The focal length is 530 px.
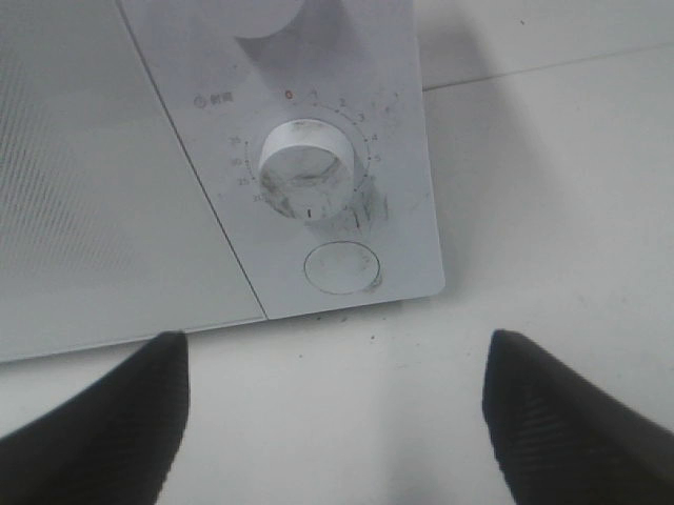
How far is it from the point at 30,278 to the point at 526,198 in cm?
27.3

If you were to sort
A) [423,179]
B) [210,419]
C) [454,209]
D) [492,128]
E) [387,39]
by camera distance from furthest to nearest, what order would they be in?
[492,128]
[454,209]
[210,419]
[423,179]
[387,39]

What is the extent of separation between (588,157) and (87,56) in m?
0.290

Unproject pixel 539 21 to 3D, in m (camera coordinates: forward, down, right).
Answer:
(0.498, -0.198, 0.190)

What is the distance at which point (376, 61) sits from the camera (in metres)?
0.181

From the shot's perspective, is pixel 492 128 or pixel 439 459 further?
pixel 492 128

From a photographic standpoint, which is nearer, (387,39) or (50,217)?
(387,39)

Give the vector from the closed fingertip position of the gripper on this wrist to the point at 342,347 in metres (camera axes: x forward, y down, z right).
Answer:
(0.150, 0.028, 0.003)

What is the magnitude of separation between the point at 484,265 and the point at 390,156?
4.42 inches

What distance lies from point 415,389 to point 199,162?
0.139 m

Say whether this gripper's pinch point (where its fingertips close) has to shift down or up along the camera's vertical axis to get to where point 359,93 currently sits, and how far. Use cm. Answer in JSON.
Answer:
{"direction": "up", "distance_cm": 8.1}

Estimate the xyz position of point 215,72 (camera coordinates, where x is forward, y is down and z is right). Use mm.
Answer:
(184, -56, -42)

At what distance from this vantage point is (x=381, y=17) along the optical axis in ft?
0.564

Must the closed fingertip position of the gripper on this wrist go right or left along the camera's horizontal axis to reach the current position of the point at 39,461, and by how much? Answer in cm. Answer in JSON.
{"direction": "left", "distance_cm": 3.8}

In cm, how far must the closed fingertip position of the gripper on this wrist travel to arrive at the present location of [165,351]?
3.8

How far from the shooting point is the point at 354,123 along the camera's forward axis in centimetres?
19.6

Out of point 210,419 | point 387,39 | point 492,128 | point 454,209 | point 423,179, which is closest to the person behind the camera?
point 387,39

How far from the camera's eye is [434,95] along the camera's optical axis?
0.442 m

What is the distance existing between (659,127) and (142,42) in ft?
1.044

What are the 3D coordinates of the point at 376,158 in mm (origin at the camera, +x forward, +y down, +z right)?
(207, -29, 16)

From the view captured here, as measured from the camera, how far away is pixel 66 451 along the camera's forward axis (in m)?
0.071

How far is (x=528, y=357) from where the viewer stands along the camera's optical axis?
10.3 centimetres

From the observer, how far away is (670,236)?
0.898ft

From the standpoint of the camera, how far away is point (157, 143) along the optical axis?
204 millimetres

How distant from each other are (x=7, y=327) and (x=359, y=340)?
0.181 meters

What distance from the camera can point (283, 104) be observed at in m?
0.192

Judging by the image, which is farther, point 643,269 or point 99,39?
point 643,269
